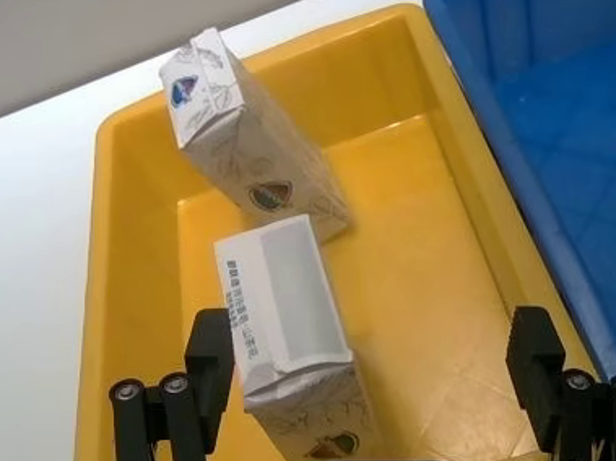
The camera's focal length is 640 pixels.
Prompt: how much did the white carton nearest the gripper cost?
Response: i can't tell its price from a photo.

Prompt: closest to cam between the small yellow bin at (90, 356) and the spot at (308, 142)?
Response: It's the small yellow bin at (90, 356).

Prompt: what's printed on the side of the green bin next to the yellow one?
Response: that neighbouring bin is blue, not green

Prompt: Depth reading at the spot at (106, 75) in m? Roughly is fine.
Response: Looks like 0.50 metres.

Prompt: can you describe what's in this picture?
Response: two white printed cartons stand in a yellow bin between black gripper fingers, with part of a blue bin off to the right.

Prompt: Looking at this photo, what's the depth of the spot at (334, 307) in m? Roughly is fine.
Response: About 0.20 metres from the camera.

